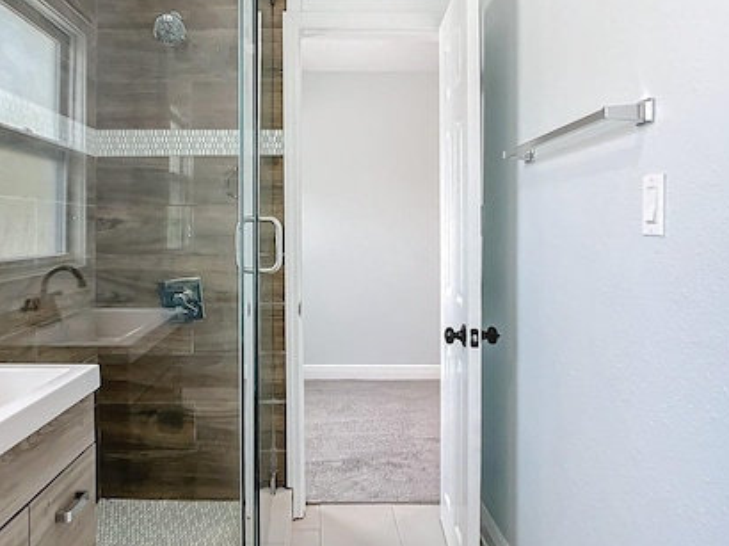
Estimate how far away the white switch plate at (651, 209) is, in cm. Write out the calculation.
Edges: (653, 174), (653, 236)
True size ≈ 12.5 cm
Apparent size = 236 − 174 = 62 px
Focal length ≈ 660 px
Depth = focal length × true size / apparent size = 660 × 12.5 / 62 = 133.1 cm
